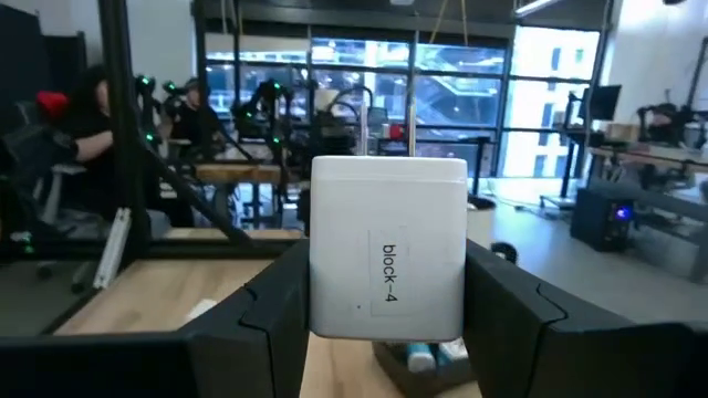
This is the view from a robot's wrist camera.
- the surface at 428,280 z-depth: 0.090 meters
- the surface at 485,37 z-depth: 4.360 meters
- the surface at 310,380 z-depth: 0.421 meters
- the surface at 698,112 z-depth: 2.967 meters
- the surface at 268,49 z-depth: 3.902 meters
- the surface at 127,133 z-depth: 0.654 meters
